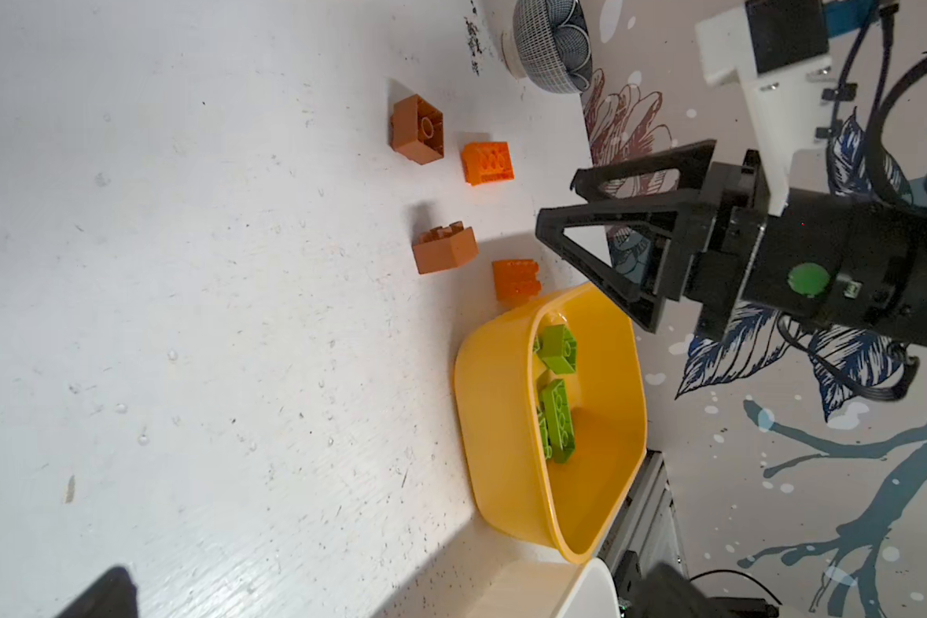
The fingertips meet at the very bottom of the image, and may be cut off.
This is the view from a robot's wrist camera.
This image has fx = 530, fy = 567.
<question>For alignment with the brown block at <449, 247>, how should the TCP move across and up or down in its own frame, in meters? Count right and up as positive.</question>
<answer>(+0.044, -0.045)</answer>
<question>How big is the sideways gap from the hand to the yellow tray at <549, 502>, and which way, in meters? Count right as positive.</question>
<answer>+0.101</answer>
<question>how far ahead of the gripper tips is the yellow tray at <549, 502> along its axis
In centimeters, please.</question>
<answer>17.1</answer>
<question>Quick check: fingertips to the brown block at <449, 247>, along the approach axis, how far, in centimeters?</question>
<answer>25.4</answer>
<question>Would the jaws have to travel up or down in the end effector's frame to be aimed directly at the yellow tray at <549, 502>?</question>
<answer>down</answer>
